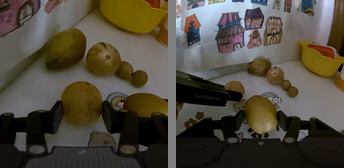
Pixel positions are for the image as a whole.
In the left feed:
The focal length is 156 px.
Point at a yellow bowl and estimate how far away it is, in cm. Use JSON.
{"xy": [129, 16], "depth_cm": 32.8}
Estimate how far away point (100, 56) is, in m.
0.213
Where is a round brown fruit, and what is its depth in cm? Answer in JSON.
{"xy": [81, 106], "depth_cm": 14.0}
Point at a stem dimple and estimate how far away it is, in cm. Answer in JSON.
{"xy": [108, 57], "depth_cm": 21.5}
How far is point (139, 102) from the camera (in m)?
0.153
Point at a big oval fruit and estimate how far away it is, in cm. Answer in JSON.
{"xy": [66, 49], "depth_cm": 19.7}
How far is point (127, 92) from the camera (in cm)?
22.3
